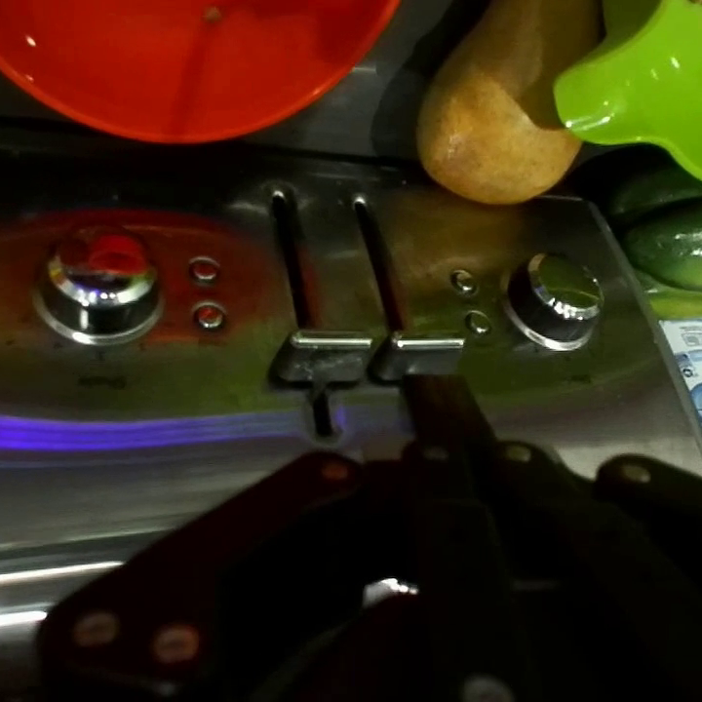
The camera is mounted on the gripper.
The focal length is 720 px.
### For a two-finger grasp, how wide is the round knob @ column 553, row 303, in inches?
That'd be about 1.3 inches.

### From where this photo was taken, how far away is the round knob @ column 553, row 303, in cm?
Roughly 25.5 centimeters from the viewpoint.

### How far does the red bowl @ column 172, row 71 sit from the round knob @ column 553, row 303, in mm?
The distance is about 155 millimeters.

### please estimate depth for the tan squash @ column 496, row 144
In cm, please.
That's 25.6 centimeters.

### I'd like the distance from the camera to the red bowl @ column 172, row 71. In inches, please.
Depth: 9.6 inches.

